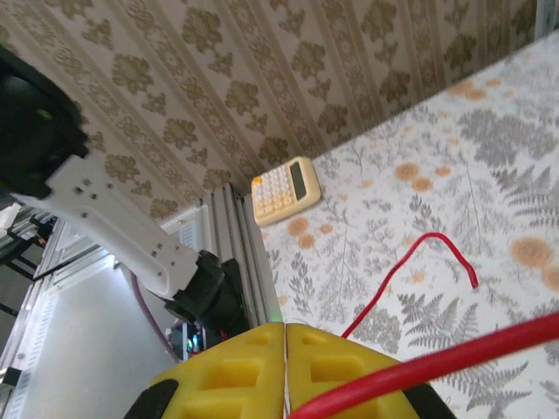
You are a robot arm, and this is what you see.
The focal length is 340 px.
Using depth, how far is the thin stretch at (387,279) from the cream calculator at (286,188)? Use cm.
25.6 cm.
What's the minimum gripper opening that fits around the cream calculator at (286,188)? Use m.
0.129 m.
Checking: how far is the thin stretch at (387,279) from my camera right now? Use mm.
457 mm.
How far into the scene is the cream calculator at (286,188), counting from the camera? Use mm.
631 mm.
